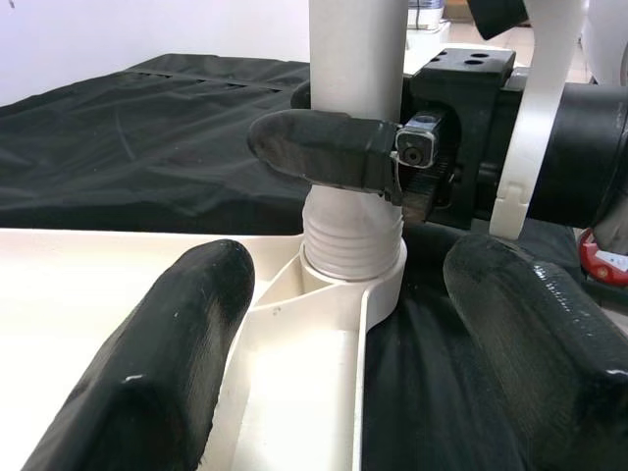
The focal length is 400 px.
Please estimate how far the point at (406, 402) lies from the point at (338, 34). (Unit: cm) 14.9 centimeters
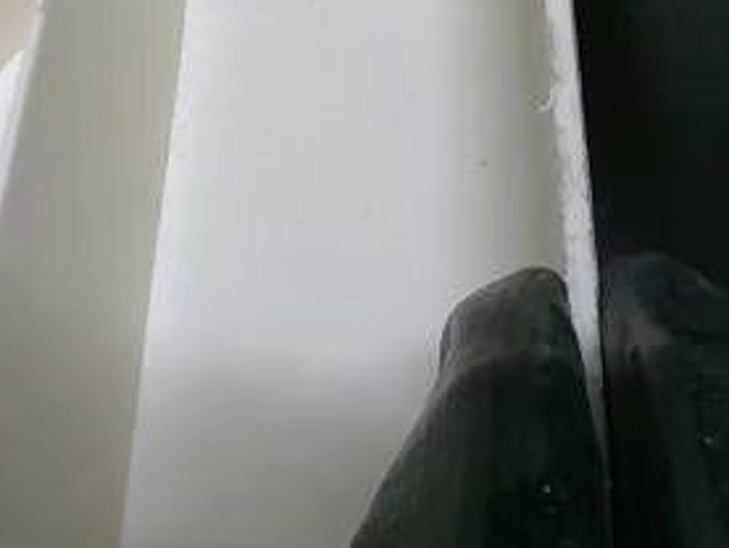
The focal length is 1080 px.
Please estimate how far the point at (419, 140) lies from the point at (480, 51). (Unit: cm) 1.7 centimeters
